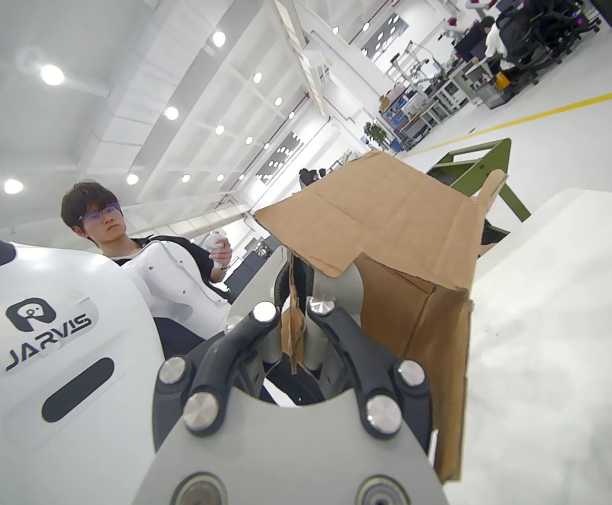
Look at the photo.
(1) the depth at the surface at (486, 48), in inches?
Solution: 123.9 in.
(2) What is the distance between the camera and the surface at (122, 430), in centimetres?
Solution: 22.9 cm.
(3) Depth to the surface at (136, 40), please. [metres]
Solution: 2.463 m.
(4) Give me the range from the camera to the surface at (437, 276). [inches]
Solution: 3.4 in.
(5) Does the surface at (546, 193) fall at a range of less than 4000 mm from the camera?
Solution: Yes.
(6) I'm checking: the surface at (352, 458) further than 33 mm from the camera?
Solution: Yes.
